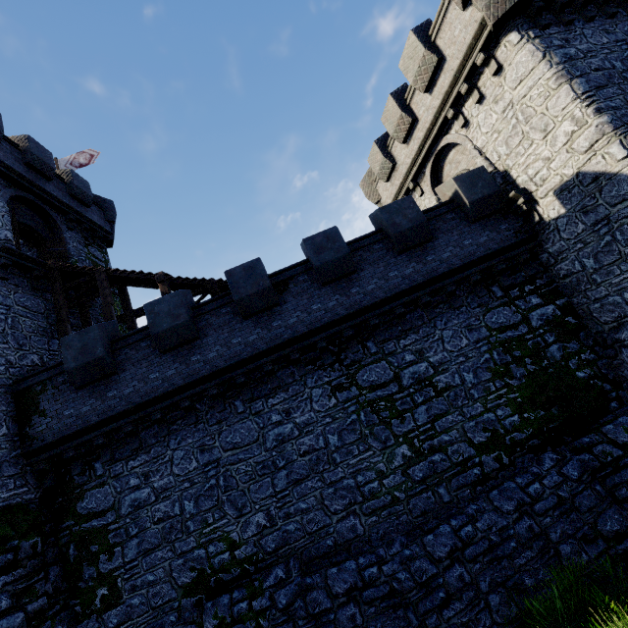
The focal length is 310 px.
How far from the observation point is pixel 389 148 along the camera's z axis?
1667cm

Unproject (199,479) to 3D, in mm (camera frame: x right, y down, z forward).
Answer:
(-3698, 5348, 10156)

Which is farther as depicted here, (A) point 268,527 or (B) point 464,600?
(A) point 268,527

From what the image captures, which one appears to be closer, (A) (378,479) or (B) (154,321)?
(A) (378,479)

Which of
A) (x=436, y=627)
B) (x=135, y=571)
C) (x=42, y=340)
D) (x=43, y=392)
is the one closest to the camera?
(x=436, y=627)

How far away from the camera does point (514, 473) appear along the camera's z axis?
963cm

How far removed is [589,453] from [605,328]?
406 cm

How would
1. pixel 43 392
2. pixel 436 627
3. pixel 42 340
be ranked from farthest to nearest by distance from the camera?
pixel 42 340 → pixel 43 392 → pixel 436 627

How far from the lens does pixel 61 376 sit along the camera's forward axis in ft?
35.6

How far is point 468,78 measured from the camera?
11562mm

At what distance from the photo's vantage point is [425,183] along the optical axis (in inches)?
624

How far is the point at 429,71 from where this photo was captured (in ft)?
40.4

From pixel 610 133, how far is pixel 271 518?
1478 cm

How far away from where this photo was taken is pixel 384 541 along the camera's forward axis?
9.39 m

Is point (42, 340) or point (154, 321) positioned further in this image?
point (42, 340)

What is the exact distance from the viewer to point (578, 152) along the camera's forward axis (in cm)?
936

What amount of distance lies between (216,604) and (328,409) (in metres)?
6.25

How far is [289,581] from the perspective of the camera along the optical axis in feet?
29.1

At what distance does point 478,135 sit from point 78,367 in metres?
16.7

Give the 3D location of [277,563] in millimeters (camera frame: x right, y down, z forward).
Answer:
(-1100, 7462, 9383)

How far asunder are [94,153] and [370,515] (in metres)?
26.6

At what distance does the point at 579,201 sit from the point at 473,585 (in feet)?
37.8

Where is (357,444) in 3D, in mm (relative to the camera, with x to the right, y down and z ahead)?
(1415, 4244, 10172)
